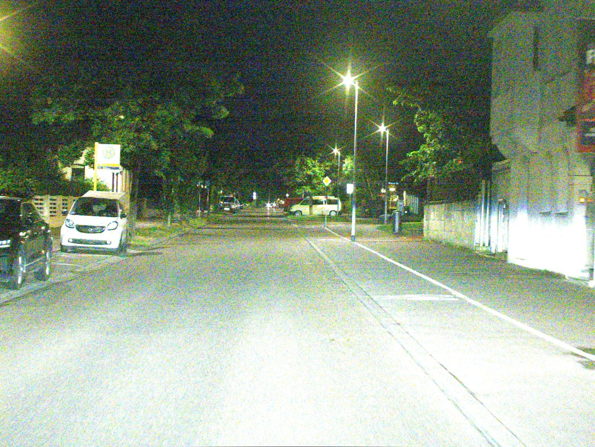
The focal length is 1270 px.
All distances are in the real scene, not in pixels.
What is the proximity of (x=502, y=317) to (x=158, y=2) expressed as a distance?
31086 mm

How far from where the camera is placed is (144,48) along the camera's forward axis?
44.8 meters

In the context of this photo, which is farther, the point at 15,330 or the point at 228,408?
the point at 15,330

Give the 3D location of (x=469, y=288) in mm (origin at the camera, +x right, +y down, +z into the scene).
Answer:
(2908, 1085, 21602)

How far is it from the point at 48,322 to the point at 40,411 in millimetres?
6365

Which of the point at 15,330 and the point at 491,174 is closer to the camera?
the point at 15,330

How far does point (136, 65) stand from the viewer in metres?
44.5

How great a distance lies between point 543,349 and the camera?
41.6 feet

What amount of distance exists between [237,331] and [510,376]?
4643 millimetres

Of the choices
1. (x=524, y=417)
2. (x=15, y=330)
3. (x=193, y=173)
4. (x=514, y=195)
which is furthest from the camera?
(x=193, y=173)

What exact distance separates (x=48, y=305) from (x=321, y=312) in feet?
12.5

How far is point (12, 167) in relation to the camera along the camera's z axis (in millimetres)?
43809

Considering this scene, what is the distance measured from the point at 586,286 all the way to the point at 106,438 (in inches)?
622

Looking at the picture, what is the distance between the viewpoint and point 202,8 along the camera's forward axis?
44037mm

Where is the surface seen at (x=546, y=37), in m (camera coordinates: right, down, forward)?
(5.46, -4.06, 27.95)

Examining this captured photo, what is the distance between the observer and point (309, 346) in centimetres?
1325

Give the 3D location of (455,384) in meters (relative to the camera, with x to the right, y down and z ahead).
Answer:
(1.29, 1.31, 10.45)

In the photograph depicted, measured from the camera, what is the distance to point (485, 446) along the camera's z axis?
26.4 ft

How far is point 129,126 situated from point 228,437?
3563 centimetres

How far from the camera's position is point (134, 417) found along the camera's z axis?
29.0ft

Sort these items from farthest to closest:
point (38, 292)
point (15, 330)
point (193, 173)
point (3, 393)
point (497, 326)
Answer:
point (193, 173) → point (38, 292) → point (497, 326) → point (15, 330) → point (3, 393)

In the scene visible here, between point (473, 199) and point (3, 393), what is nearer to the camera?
point (3, 393)

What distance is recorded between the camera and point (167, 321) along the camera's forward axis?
15.6m
